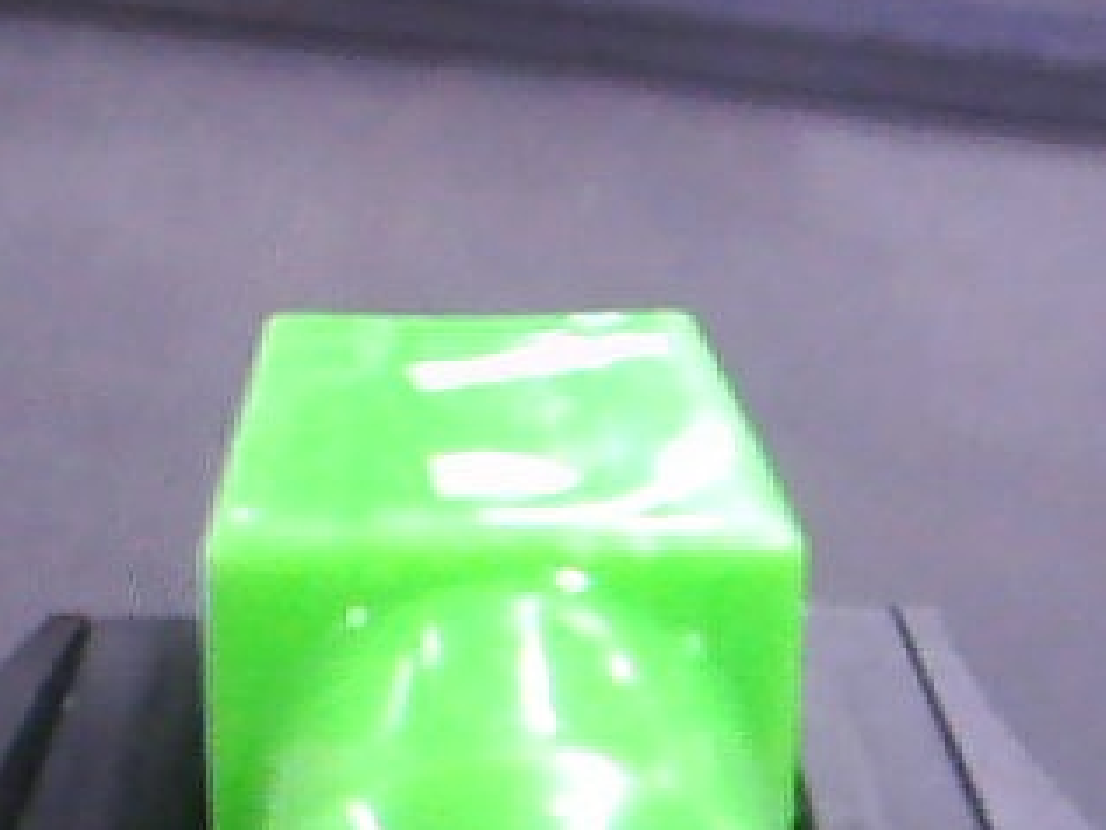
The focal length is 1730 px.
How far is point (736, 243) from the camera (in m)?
0.806
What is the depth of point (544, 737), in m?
0.082
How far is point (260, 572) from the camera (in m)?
0.090
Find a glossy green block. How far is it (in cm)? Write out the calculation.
Pixel: (505, 548)
Endpoints: (212, 736), (799, 730)
Apparent size = sqrt((799 - 212)^2 + (736 - 730)^2) = 587 px
Real size: about 3.1 cm
Distance = focal length * real size / apparent size = 1730 * 3.1 / 587 = 9.1 cm
